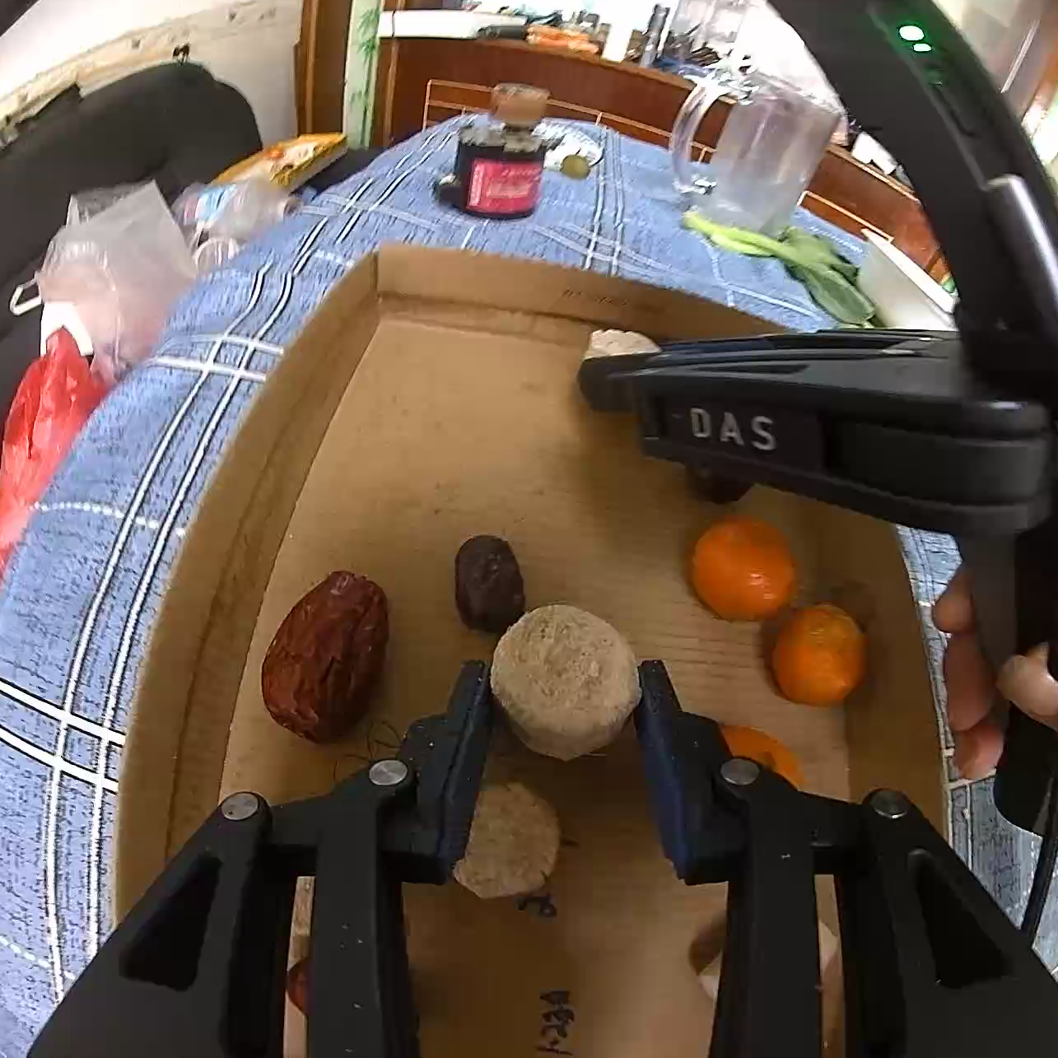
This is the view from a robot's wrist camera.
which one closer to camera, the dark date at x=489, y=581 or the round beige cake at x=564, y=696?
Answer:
It looks like the round beige cake is nearer.
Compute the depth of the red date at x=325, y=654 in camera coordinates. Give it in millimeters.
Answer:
Estimated at 104 mm.
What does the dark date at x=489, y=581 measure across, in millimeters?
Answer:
Probably around 18 mm.
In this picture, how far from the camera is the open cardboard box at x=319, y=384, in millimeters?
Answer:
The open cardboard box at x=319, y=384 sits about 154 mm away.
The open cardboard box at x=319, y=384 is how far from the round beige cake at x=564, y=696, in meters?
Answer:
About 0.132 m.
